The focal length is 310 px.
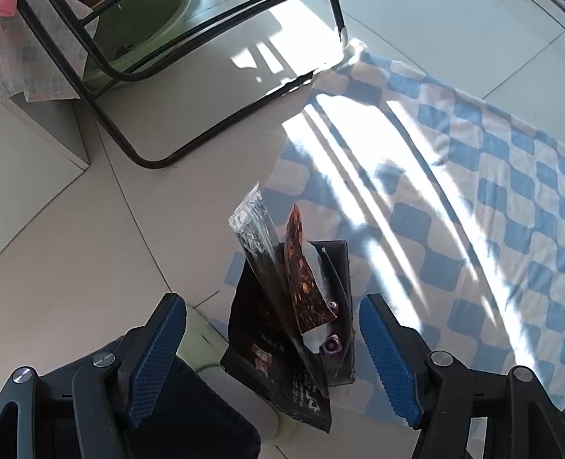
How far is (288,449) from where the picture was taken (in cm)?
34.4

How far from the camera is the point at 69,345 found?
378 millimetres

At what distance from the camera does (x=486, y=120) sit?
0.459 m

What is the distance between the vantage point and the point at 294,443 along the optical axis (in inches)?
13.61

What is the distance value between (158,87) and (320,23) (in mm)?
330

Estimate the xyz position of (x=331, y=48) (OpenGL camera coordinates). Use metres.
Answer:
(0.093, 0.327, -0.493)

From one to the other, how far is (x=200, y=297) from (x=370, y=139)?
34.6 centimetres

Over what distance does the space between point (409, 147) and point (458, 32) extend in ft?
1.265

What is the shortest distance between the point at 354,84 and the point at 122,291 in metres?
0.496

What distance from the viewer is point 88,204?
41.0cm

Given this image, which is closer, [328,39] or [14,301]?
[14,301]

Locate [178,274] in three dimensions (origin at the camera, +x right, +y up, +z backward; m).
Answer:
(-0.143, -0.063, -0.411)

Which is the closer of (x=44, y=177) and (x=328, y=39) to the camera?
(x=44, y=177)

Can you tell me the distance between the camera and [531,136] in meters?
0.441

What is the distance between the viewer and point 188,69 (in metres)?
0.460

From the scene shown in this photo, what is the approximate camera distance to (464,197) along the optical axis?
0.422 meters

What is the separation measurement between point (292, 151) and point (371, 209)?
142 millimetres

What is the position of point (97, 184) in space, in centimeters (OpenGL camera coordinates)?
(-28.4, 6.8, -41.7)

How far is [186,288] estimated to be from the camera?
0.408 metres

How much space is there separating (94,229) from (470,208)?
0.571 meters
